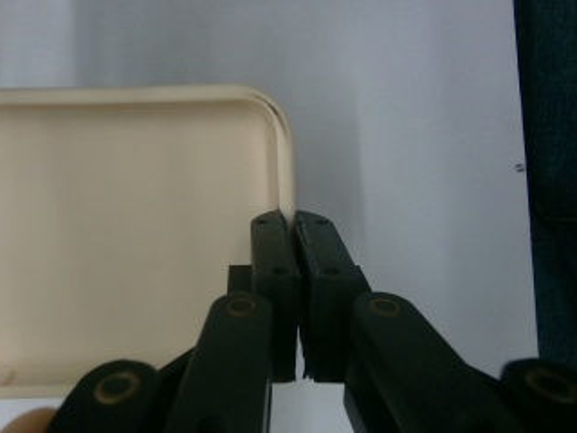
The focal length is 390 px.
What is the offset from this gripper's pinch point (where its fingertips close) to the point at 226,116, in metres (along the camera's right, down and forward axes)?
(-0.019, -0.037, 0.002)

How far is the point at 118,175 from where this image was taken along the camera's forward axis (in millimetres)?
117

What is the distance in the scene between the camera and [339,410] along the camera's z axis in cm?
15.2

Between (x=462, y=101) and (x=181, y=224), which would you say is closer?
(x=181, y=224)

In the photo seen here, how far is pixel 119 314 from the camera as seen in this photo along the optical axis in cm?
12.3

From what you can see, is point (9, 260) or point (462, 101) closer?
point (9, 260)

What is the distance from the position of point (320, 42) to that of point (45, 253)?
0.13 metres

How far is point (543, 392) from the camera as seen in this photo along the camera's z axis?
0.06 metres

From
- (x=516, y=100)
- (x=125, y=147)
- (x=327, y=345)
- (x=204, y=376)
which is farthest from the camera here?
(x=516, y=100)

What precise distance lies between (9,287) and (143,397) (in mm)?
96

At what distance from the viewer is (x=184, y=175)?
0.12 meters

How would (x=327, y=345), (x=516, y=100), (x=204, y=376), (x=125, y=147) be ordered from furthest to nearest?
(x=516, y=100) > (x=125, y=147) > (x=327, y=345) > (x=204, y=376)

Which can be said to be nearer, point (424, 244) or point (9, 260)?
point (9, 260)

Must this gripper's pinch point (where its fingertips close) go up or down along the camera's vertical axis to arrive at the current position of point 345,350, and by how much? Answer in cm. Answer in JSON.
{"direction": "down", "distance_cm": 1.9}

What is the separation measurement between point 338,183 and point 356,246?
0.03 m

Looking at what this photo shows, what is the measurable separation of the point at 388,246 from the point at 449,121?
51 mm

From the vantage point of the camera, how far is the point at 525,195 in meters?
0.15

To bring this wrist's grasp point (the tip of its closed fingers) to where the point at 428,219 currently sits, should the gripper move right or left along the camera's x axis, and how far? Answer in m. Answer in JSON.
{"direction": "right", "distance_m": 0.052}

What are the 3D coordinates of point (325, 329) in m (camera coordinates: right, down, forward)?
(0.007, 0.022, 0.078)

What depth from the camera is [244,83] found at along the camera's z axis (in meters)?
0.16

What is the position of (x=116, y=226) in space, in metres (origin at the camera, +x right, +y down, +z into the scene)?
(-0.054, 0.003, 0.119)

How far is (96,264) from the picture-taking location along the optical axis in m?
0.12

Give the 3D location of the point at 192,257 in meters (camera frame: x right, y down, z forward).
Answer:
(-0.031, 0.013, 0.123)

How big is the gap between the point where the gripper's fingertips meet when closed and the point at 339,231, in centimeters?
4.6

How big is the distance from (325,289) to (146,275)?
6.9 centimetres

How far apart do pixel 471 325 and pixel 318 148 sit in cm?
8.6

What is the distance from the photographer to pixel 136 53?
0.564 feet
